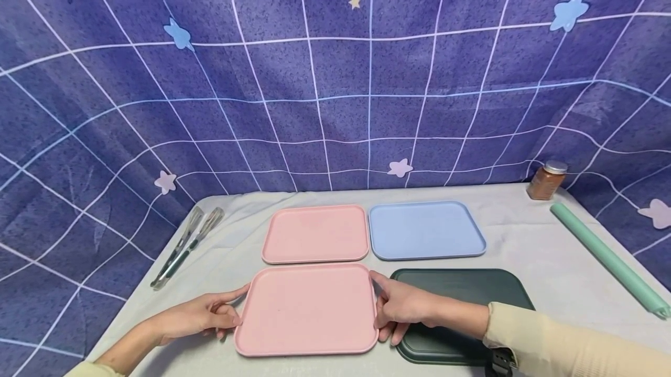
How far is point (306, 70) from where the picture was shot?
0.450 metres

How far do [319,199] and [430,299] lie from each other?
1.339 ft

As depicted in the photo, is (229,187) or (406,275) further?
(229,187)

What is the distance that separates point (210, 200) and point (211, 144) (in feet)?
0.709

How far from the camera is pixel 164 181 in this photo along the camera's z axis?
635mm

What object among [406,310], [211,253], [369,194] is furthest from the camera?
[369,194]

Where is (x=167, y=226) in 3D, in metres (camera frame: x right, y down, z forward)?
(-0.443, 0.108, 0.636)

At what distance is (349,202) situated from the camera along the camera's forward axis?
665 mm

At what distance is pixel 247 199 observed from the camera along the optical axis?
0.710 meters

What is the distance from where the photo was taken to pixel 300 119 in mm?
522

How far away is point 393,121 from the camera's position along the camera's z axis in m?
0.532

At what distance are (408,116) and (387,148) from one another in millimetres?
95

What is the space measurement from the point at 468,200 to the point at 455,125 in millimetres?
230

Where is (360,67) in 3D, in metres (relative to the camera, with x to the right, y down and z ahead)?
(0.032, -0.240, 0.448)

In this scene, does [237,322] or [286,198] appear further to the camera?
[286,198]

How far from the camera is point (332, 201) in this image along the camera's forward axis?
0.674 meters

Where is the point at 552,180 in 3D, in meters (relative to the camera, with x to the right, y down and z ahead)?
(0.483, -0.019, 0.573)

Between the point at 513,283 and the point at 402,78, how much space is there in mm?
458

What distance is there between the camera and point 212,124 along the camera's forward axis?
1.831 feet

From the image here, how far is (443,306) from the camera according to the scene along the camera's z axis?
0.331m

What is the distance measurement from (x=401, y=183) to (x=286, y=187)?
0.322m

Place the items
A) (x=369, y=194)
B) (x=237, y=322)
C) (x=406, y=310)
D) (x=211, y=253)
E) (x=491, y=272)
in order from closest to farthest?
(x=406, y=310) → (x=237, y=322) → (x=491, y=272) → (x=211, y=253) → (x=369, y=194)
